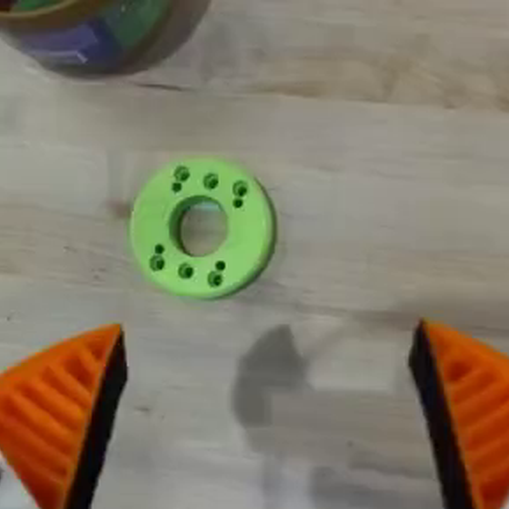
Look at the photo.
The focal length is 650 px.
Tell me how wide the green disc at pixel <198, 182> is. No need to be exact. 91 millimeters.
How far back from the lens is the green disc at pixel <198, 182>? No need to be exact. 399 millimeters.
